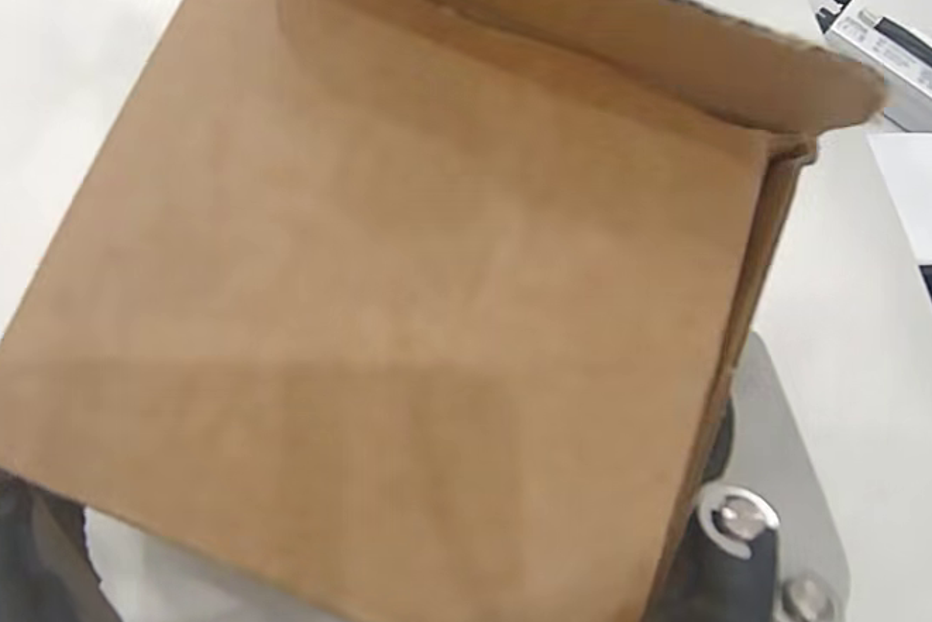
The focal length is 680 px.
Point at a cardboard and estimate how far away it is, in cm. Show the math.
Position in the image: (388, 305)
Edges: (113, 129), (725, 394)
Apparent size = √((725 − 113)² + (394 − 129)²) = 667 px
Real size ≈ 8.9 cm
Distance from the camera = focal length × real size / apparent size = 680 × 8.9 / 667 = 9.1 cm
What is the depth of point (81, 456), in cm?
7.6
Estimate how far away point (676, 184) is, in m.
0.091
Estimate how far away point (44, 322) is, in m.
0.080
